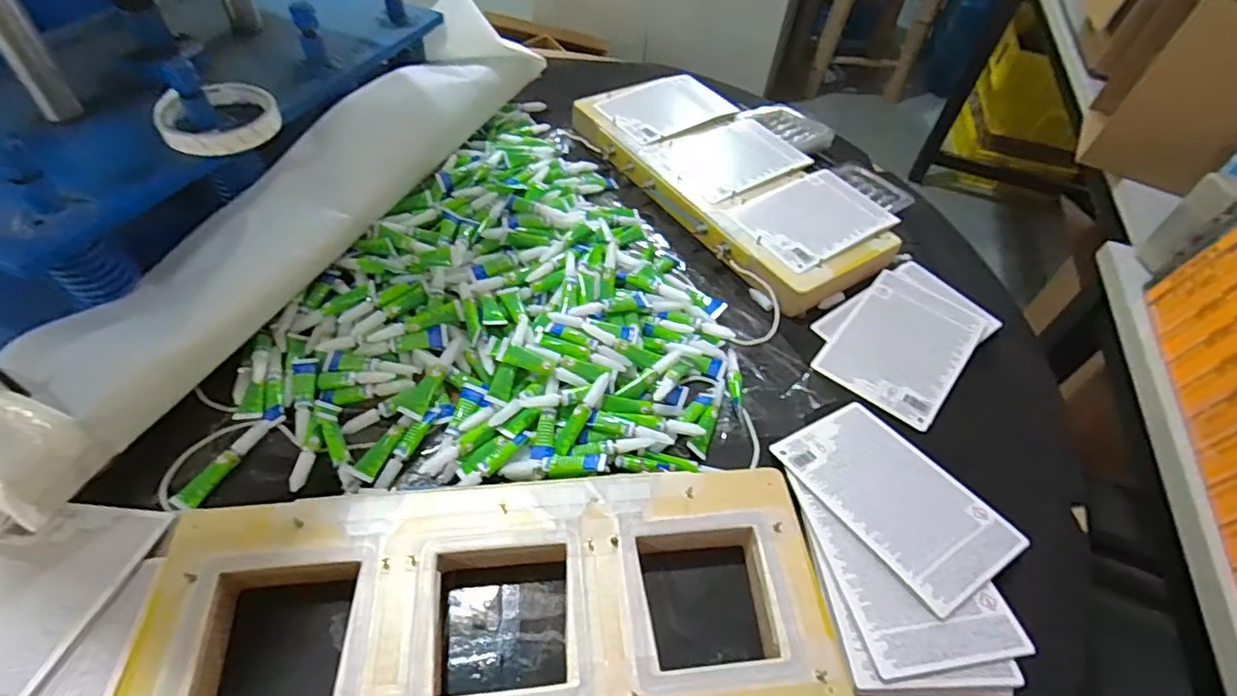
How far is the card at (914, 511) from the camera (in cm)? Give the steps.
Opposite edges: (821, 417), (988, 581)
Actual size: about 19.1 cm
Size in the image = sqrt((988 - 821)^2 + (581 - 417)^2) = 234 px
Focal length: about 590 px
Depth = focal length * actual size / size in the image = 590 * 19.1 / 234 = 48.2 cm
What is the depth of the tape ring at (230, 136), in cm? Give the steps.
Opposite edges: (155, 127), (281, 113)
Actual size: about 10.7 cm
Size in the image = sqrt((281 - 155)^2 + (127 - 113)^2) = 127 px
Depth = focal length * actual size / size in the image = 590 * 10.7 / 127 = 49.7 cm
